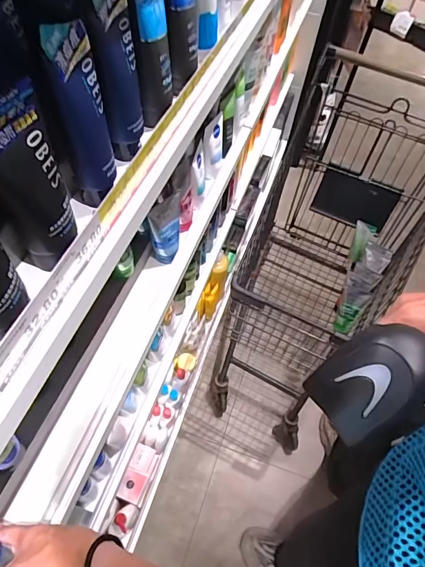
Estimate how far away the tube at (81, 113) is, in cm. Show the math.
Opposite edges: (56, 23), (98, 205)
Actual size: about 17.0 cm
Apparent size = sqrt((98 - 56)^2 + (205 - 23)^2) = 187 px
Focal length: about 390 px
Depth = focal length * actual size / apparent size = 390 * 17.0 / 187 = 35.5 cm
